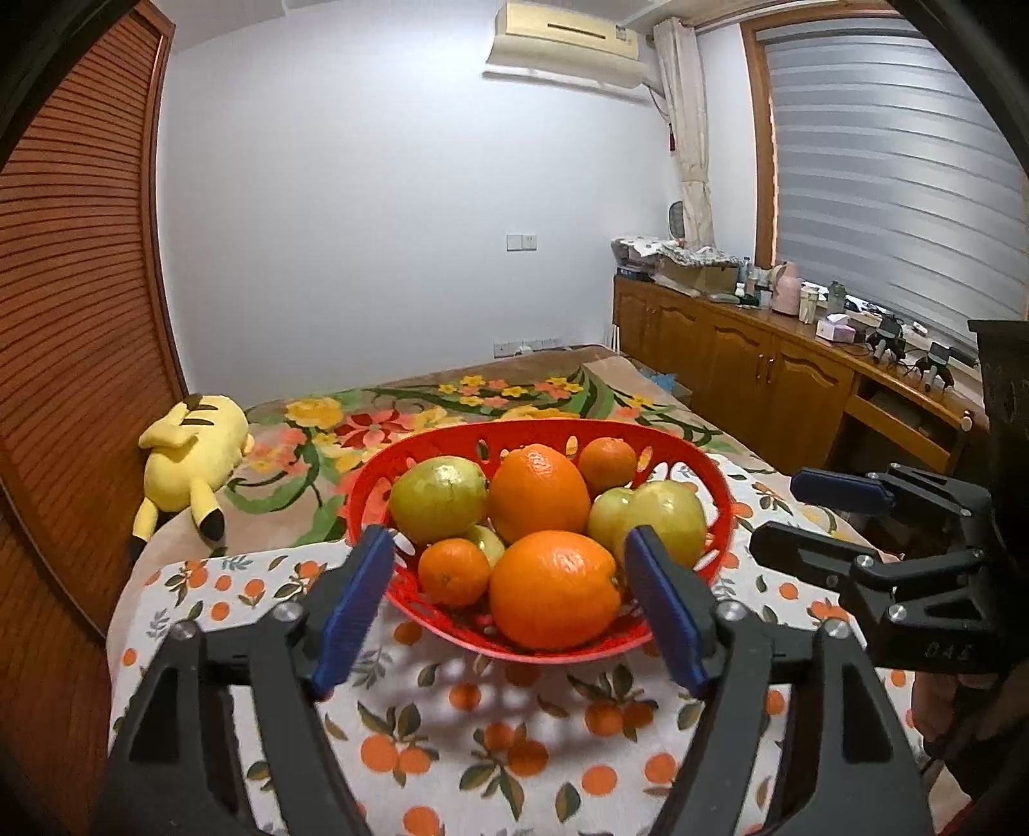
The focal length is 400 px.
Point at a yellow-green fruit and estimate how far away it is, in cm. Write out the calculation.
Position in the image: (437, 500)
Opposite edges: (390, 510), (486, 487)
Span in the image = √((486 - 390)² + (510 - 487)²) = 99 px
Physical span ≈ 6.7 cm
Depth = focal length × physical span / span in the image = 400 × 6.7 / 99 = 27.1 cm
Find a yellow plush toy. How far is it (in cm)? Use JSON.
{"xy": [201, 439], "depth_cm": 70.9}
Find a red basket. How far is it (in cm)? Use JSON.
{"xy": [487, 442], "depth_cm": 35.1}
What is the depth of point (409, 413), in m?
1.183
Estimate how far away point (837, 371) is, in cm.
100.6
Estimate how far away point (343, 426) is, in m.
1.117
